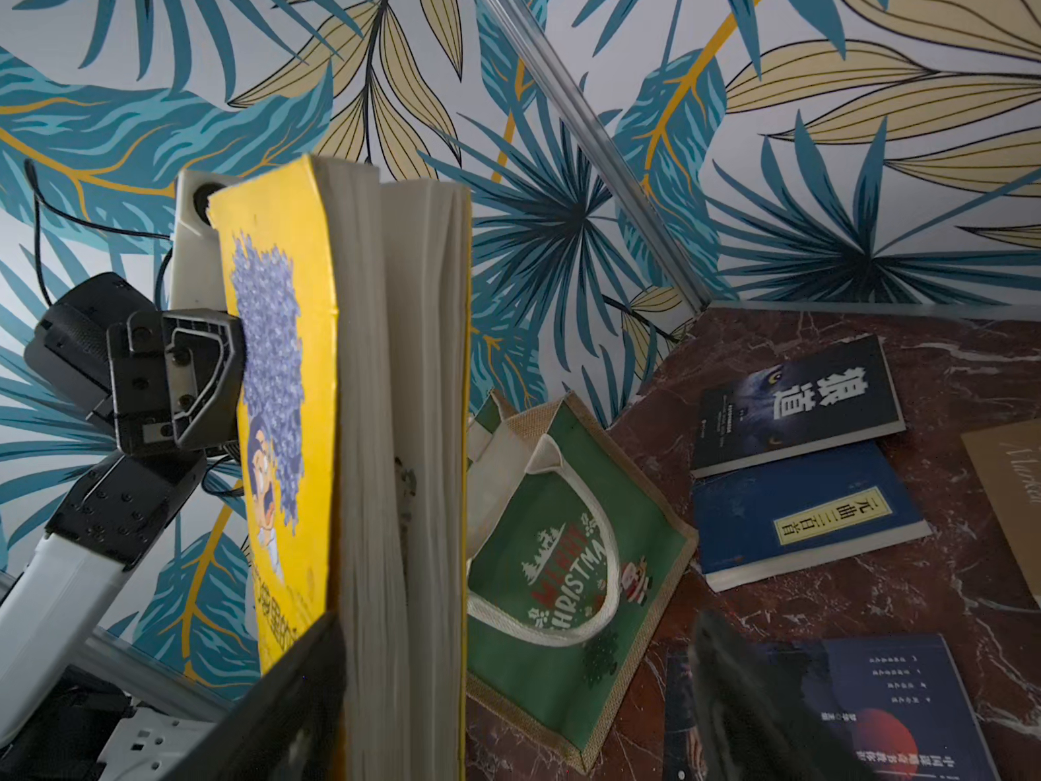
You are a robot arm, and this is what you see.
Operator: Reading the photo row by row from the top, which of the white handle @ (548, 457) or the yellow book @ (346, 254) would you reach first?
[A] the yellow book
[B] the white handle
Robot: [A] the yellow book
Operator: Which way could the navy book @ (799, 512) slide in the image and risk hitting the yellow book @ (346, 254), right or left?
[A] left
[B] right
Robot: [A] left
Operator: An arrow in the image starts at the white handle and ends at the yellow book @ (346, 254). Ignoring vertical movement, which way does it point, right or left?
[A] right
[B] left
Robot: [B] left
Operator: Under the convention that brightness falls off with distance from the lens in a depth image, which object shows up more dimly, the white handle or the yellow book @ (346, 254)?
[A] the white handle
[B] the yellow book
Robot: [A] the white handle
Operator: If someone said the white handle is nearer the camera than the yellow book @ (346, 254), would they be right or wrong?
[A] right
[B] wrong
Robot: [B] wrong
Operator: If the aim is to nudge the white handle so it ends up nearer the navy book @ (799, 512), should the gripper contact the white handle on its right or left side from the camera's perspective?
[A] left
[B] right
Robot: [A] left
